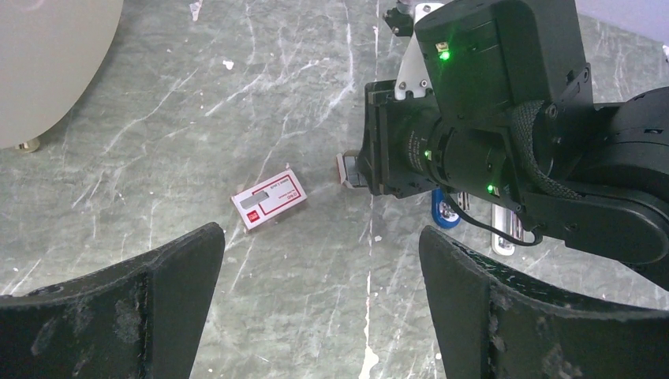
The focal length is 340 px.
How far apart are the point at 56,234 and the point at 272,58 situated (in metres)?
0.284

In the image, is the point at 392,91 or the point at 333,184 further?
the point at 333,184

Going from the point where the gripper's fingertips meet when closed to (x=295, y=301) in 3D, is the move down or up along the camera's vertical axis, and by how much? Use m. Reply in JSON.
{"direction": "down", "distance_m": 0.092}

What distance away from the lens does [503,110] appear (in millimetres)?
176

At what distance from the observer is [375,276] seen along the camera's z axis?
14.61 inches

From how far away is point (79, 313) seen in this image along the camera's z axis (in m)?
0.065

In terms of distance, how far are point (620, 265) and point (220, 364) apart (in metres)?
0.542

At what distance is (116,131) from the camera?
33.5 cm

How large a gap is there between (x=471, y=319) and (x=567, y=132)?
0.427 feet

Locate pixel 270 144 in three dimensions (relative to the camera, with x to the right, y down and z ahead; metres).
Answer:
(-0.070, -0.052, 0.377)

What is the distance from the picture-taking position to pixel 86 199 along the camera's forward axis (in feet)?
1.024

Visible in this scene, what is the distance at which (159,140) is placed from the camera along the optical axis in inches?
13.57

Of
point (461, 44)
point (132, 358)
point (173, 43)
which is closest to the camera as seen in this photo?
point (132, 358)

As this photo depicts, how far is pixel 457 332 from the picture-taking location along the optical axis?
103mm

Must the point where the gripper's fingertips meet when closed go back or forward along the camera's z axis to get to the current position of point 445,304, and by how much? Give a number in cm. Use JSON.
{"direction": "back", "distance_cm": 3.5}

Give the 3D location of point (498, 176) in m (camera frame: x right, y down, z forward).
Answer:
(0.095, -0.009, 0.194)

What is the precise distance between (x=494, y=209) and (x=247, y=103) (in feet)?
1.087

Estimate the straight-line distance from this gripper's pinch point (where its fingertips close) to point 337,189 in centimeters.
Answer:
23.7

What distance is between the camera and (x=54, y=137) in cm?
31.8

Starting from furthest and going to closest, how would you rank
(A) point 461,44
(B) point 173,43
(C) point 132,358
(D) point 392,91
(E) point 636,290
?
(E) point 636,290 → (B) point 173,43 → (D) point 392,91 → (A) point 461,44 → (C) point 132,358

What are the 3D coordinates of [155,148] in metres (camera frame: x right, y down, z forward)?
(-0.179, -0.043, 0.341)

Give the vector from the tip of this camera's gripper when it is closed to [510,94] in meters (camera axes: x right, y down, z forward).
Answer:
(0.096, -0.067, 0.022)

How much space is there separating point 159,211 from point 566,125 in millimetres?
330

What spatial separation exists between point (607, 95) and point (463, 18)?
1.912 ft

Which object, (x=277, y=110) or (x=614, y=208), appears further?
(x=277, y=110)

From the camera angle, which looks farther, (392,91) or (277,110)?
(277,110)

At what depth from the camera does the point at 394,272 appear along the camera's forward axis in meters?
0.379
